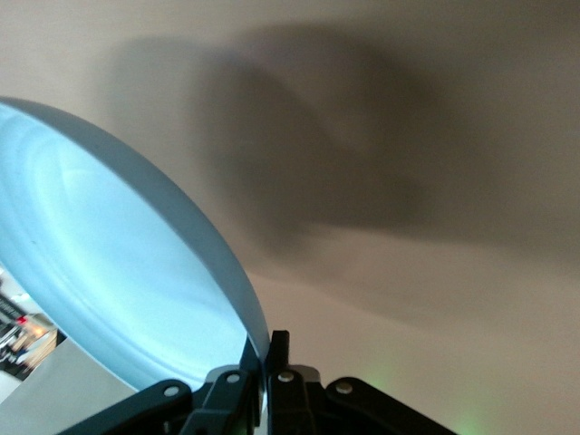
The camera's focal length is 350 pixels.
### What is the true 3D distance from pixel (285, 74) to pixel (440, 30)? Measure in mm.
71

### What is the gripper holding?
a round, pale blue dish

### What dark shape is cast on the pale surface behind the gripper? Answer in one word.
Shadow

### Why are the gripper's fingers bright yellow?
The gripper's fingers are black, not yellow.

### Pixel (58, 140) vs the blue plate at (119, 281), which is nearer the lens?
pixel (58, 140)

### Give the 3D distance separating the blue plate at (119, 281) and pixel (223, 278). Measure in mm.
114

